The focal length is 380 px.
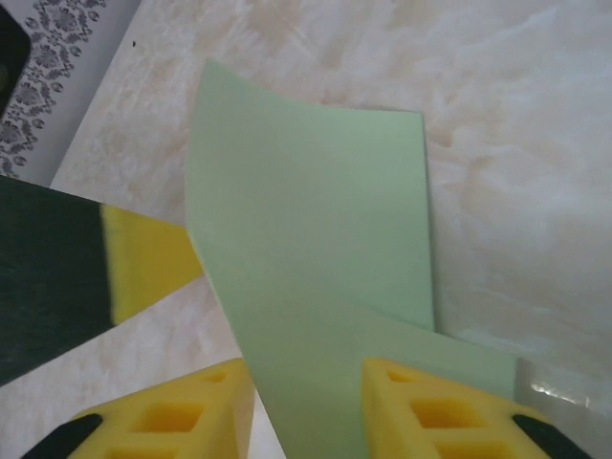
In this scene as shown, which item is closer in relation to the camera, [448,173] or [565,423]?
[565,423]

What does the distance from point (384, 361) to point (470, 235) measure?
0.067 m

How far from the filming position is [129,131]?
0.387 metres

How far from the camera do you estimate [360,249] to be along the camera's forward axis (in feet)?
0.480

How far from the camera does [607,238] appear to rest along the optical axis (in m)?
0.106

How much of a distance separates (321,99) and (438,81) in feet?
0.221

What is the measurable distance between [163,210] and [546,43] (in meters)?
0.249

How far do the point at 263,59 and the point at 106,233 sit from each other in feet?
0.673

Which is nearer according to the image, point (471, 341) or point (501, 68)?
point (471, 341)

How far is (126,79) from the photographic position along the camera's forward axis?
17.96 inches

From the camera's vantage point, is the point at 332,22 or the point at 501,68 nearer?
the point at 501,68

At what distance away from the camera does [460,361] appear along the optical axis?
0.114 metres

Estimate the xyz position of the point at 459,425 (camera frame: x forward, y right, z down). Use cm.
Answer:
(7.0, 2.9, 3.6)

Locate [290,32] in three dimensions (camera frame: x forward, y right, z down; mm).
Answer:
(253, -11, -136)

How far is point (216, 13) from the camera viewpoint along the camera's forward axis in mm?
346

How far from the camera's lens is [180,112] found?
0.322 metres

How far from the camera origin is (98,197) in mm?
379
